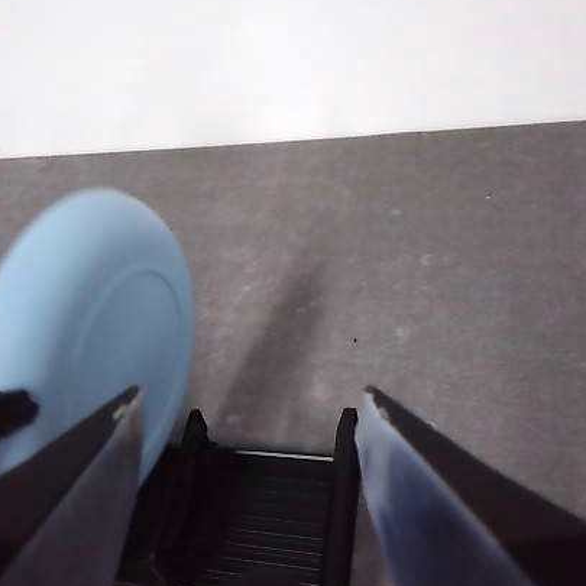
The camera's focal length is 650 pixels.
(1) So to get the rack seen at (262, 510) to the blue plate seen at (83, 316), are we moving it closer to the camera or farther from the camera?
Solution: closer
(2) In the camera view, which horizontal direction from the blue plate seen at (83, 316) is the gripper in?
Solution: right
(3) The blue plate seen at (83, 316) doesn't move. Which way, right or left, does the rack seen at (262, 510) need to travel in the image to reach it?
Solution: left
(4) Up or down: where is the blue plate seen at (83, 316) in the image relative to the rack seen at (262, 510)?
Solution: up
